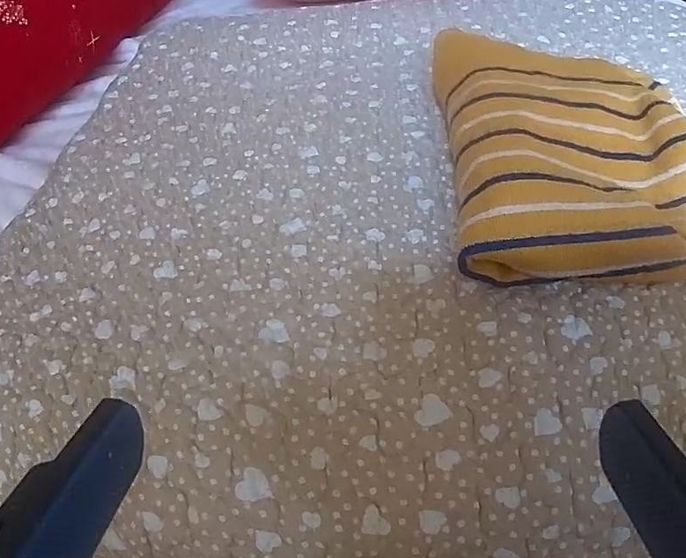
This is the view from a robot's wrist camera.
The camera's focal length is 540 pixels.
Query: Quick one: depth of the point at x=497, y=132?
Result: Approximately 31.9 cm
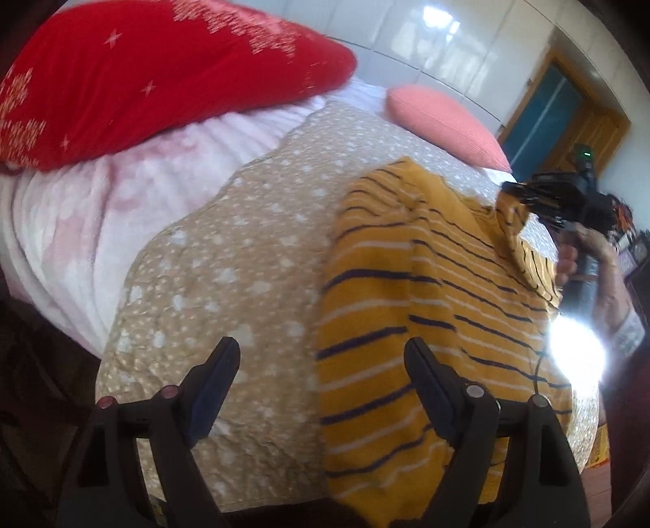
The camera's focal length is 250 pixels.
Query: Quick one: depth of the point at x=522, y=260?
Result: Approximately 31.0 cm
